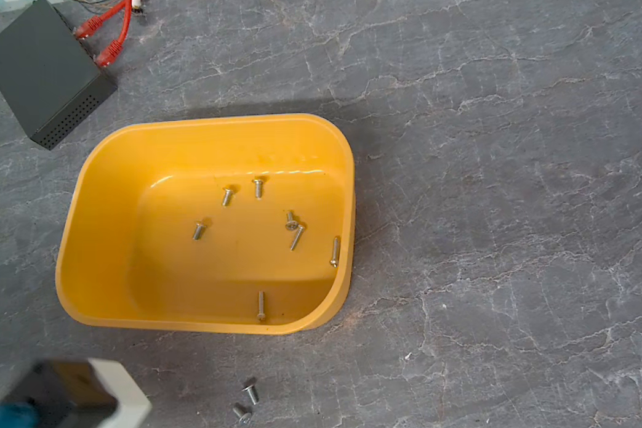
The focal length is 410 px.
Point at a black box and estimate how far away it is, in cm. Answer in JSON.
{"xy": [51, 81], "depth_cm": 45.3}
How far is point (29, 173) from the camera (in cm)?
45.9
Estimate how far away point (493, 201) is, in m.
0.351
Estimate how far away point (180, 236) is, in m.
0.397
